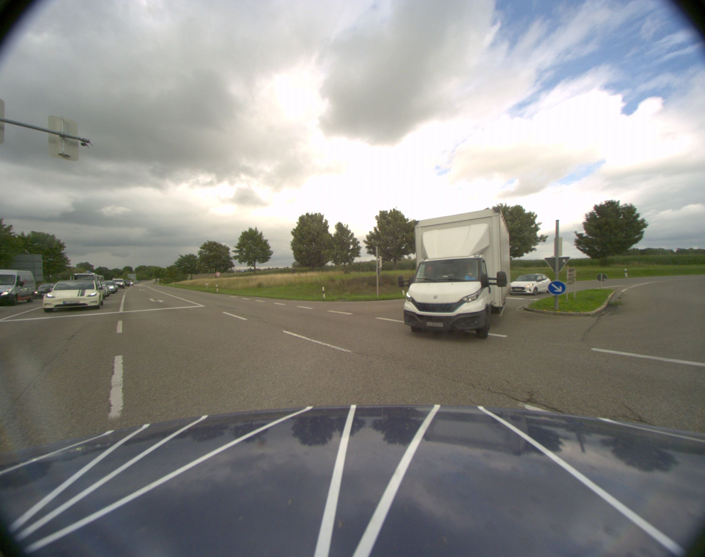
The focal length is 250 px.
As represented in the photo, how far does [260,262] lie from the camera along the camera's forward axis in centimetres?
4526

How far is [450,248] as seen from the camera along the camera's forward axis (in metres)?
7.76

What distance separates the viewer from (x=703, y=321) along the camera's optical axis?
28.4 ft

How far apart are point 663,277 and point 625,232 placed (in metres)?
15.7

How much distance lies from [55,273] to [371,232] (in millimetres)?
59623

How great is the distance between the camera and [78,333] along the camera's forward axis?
7985mm

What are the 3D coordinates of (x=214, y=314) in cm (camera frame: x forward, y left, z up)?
(1177, 661, -159)

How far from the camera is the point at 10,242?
32.2 metres

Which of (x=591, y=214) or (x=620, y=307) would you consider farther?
(x=591, y=214)

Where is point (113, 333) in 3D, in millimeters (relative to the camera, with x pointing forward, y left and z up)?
(7799, 7578, -1652)

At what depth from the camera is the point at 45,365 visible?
493cm

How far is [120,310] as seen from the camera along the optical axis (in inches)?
551

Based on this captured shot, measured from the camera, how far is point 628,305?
12335mm

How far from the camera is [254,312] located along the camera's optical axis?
479 inches

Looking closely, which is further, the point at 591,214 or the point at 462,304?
the point at 591,214

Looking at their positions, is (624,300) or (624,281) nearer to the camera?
(624,300)

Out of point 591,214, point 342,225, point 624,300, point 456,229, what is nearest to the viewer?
point 456,229

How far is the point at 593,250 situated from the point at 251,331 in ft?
187

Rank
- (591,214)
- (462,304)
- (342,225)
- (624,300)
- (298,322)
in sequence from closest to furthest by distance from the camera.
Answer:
1. (462,304)
2. (298,322)
3. (624,300)
4. (342,225)
5. (591,214)

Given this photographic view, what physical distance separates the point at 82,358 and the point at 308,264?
1791 inches

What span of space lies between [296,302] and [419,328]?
1294 centimetres

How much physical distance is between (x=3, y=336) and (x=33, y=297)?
17702 millimetres

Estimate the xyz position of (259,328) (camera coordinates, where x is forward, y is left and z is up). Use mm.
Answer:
(8407, 3196, -1606)
